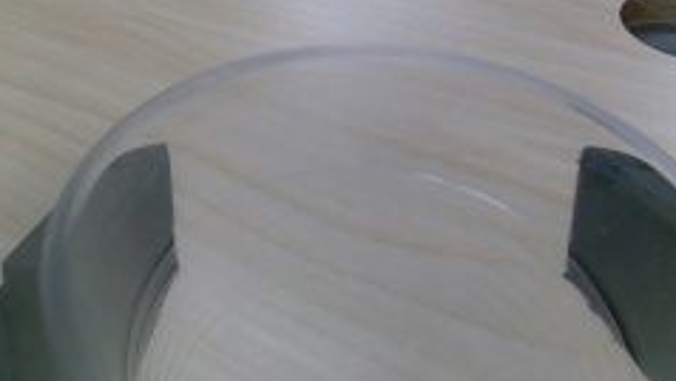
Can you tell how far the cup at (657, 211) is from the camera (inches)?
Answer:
3.7 in.
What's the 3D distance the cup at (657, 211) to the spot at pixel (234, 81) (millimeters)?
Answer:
Best guess: 104 mm.
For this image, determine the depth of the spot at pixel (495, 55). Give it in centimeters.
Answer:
The spot at pixel (495, 55) sits about 23.5 cm away.
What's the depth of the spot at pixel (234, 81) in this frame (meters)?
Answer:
Somewhere near 0.159 m.
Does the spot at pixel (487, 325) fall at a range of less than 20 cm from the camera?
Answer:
yep
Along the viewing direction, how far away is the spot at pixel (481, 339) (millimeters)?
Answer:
Depth: 160 mm.
